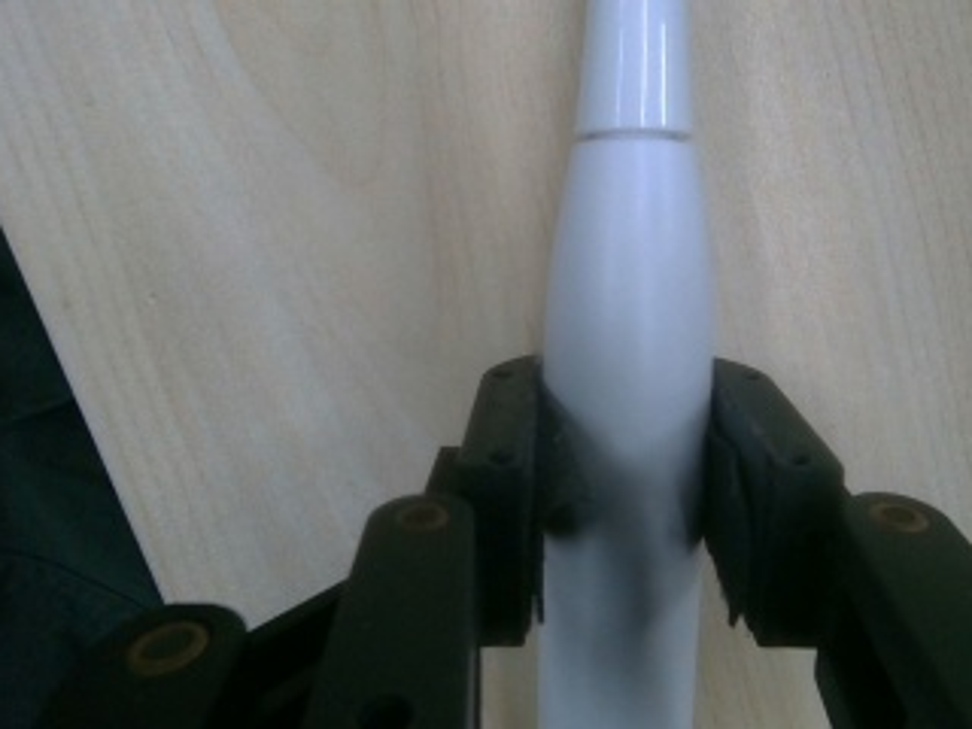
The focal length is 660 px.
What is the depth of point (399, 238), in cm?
11.3
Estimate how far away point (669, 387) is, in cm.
8.4
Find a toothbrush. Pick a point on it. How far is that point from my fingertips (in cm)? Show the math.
Where the fingertips would meet: at (609, 402), depth ≈ 11.2 cm
Toothbrush: at (627, 302), depth ≈ 8.1 cm
Forward = object depth - fingertip depth = 8.1 - 11.2 = -3.1 cm
Right of the fingertips ≈ 0.0 cm
Down from the fingertips ≈ -1.4 cm
Distance = sqrt(forward^2 + right^2 + down^2) = sqrt((-3.1)^2 + 0.0^2 + (-1.4)^2) = 3.4 cm
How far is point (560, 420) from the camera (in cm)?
8.7
